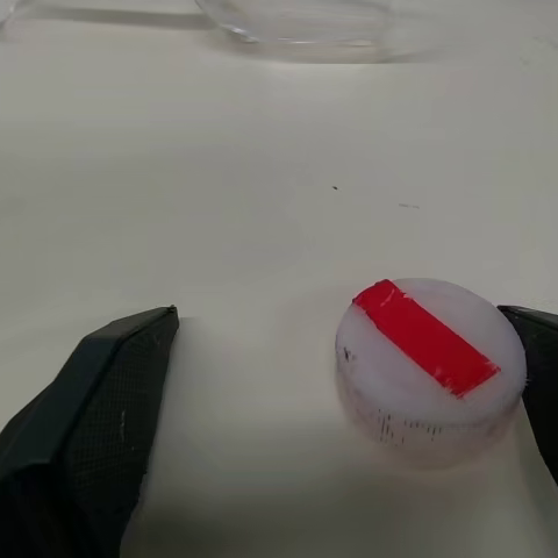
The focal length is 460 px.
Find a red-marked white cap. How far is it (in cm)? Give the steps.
Pixel: (431, 360)
Edge pixels: (342, 321), (511, 416)
Size in the image = sqrt((511 - 342)**2 + (416 - 321)**2) = 194 px
True size ~ 3.3 cm
Depth = focal length * true size / size in the image = 460 * 3.3 / 194 = 7.8 cm
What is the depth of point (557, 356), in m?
0.077
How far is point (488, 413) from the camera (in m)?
0.080
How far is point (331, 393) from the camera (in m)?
0.097
